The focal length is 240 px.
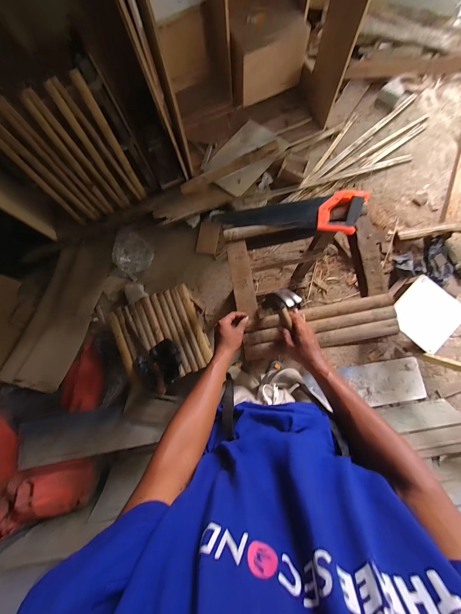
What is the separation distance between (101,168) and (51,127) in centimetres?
25.1

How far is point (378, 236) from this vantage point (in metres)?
1.441

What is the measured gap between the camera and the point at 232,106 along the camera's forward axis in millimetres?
1545

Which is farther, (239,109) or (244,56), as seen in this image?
(239,109)

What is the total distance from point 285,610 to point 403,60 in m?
2.531

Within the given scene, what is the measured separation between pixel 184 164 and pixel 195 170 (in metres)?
0.238

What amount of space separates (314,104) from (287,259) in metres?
1.102

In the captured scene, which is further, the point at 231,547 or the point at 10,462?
the point at 10,462

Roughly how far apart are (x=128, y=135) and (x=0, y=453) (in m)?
1.693

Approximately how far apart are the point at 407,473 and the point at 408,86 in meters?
2.269

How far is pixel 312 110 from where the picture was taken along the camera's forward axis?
1470 mm

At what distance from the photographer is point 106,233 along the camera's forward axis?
1460mm

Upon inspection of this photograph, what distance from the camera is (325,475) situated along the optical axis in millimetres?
283

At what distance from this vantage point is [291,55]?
1.383 m

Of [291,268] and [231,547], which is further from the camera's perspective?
[291,268]

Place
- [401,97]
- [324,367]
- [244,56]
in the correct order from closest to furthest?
[324,367] → [244,56] → [401,97]

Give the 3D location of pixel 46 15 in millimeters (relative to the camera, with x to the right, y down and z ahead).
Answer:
(-719, -1138, 938)

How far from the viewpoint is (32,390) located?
1.319 metres

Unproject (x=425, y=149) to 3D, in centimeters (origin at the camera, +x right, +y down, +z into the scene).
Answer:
(121.9, -98.1, 152.7)

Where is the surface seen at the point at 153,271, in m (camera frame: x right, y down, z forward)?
(-0.488, -0.224, 1.508)

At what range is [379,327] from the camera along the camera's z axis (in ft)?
2.092

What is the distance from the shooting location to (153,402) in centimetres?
134.0

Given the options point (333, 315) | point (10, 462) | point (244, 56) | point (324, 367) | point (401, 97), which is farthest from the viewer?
point (401, 97)
